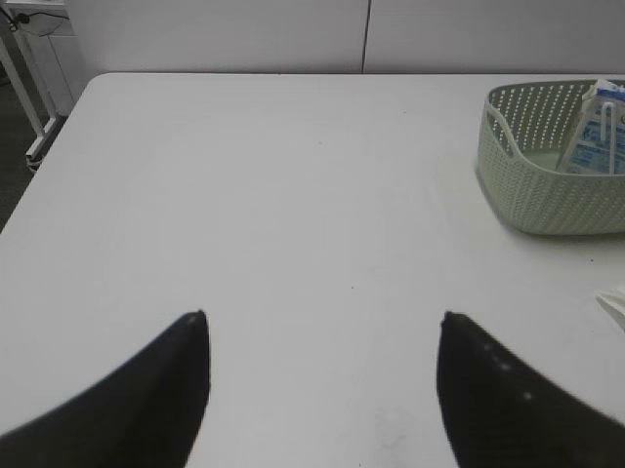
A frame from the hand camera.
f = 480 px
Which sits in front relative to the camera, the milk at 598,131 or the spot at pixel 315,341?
the spot at pixel 315,341

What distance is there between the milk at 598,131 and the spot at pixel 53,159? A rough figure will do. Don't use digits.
fifty-eight centimetres

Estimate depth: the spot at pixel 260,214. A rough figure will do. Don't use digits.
fifty centimetres

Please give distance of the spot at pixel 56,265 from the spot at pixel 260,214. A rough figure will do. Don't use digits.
nineteen centimetres

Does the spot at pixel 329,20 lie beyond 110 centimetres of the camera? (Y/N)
N

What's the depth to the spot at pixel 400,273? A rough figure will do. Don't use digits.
forty-four centimetres

